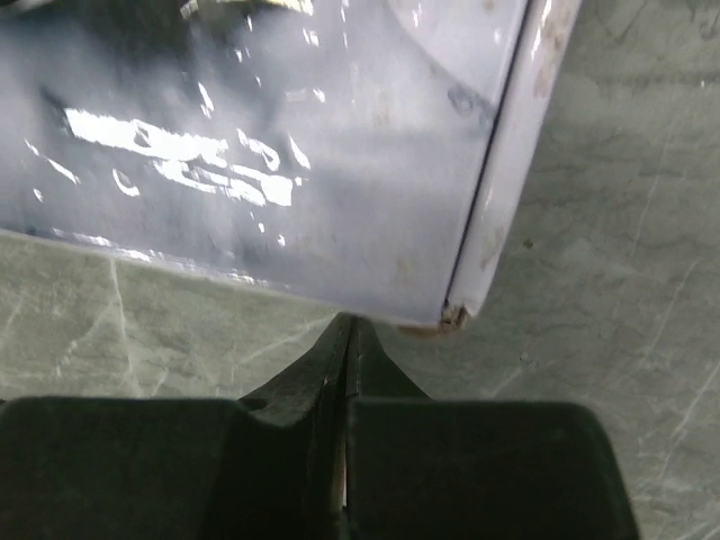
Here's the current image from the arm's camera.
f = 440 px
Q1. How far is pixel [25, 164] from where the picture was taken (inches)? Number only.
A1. 3.0

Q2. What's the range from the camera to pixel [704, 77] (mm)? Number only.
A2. 114

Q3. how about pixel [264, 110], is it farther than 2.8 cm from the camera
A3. yep

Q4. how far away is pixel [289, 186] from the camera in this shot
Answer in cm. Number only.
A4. 7.3

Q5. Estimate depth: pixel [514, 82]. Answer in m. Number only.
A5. 0.065

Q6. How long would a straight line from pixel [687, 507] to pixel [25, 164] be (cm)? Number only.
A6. 22.7

